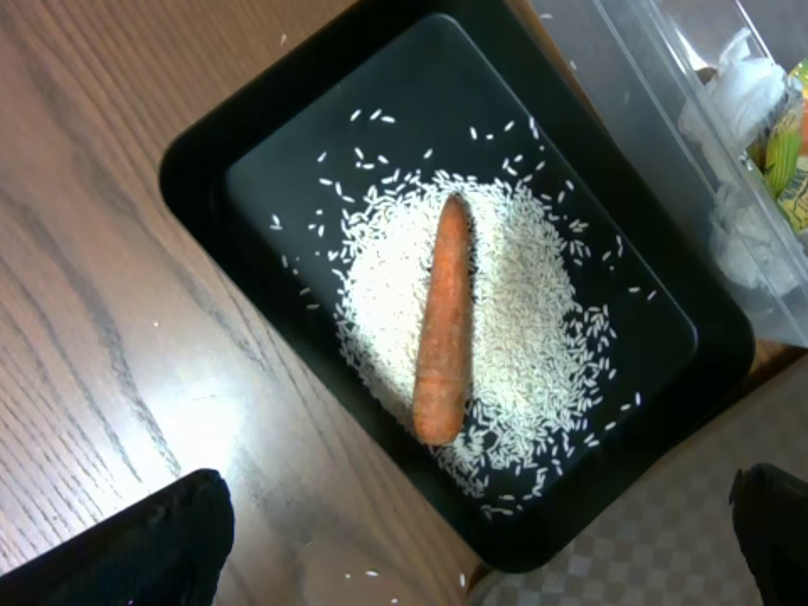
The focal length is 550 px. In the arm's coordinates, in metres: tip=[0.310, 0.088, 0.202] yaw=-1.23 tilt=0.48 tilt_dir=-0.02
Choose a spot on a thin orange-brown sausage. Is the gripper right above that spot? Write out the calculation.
Thin orange-brown sausage: pixel (443, 372)
Going straight down, the gripper lands at: (407, 361)
Error right in the image ~ 0.018 m
Error up in the image ~ -0.003 m
Image right, in the arm's axes = (cos(yaw), sin(yaw)) = (cos(-1.23), sin(-1.23)) = (0.334, -0.942)
Image up, in the arm's axes = (-sin(yaw), cos(yaw)) = (0.942, 0.334)
Move = error right * image right + error up * image up = 0.018 * (0.334, -0.942) + (-0.003) * (0.942, 0.334) = (0.003, -0.018) m
Goal = tip + move = (0.310, 0.088) + (0.003, -0.018) = (0.313, 0.070) m
Length of the move = sqrt(0.003**2 + (-0.018)**2) = 0.018 m
Lined up (within 0.02 m)? 0.018 < 0.02, so yes
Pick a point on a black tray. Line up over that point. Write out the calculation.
Black tray: pixel (435, 59)
Going straight down, the gripper lands at: (407, 361)
Error right in the image ~ 0.014 m
Error up in the image ~ 0.166 m
Image right, in the arm's axes = (cos(yaw), sin(yaw)) = (cos(-1.23), sin(-1.23)) = (0.334, -0.942)
Image up, in the arm's axes = (-sin(yaw), cos(yaw)) = (0.942, 0.334)
Move = error right * image right + error up * image up = 0.014 * (0.334, -0.942) + 0.166 * (0.942, 0.334) = (0.161, 0.042) m
Goal = tip + move = (0.310, 0.088) + (0.161, 0.042) = (0.471, 0.130) m
Length of the move = sqrt(0.161**2 + 0.042**2) = 0.166 m
Lined up to begin with (within 0.02 m)? 0.166 >= 0.02, so no
